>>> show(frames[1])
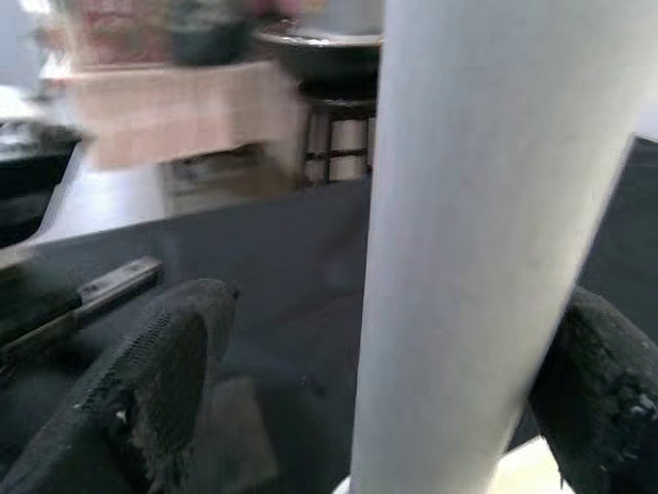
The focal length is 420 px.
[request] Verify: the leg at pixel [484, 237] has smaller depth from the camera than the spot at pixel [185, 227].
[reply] Yes
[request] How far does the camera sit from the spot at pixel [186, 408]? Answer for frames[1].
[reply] 0.068 metres
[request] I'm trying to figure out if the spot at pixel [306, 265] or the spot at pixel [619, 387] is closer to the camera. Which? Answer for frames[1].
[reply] The spot at pixel [619, 387]
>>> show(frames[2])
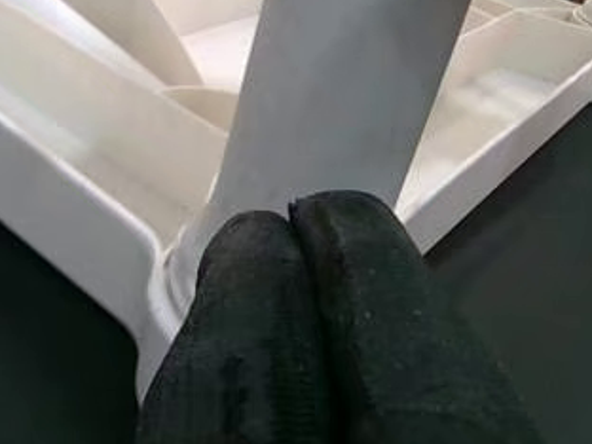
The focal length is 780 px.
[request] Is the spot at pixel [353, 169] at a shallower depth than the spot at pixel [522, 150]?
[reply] Yes
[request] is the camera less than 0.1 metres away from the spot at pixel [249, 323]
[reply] Yes
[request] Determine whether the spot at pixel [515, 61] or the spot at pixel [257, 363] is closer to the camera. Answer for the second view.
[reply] The spot at pixel [257, 363]
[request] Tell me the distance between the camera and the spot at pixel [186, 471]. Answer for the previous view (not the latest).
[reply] 0.065 metres
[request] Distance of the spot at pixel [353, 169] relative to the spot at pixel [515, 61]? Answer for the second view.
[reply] 0.313 metres
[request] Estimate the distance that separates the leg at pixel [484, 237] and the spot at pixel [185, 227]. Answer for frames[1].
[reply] 0.385 metres
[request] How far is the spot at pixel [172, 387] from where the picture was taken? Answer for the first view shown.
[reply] 0.068 metres
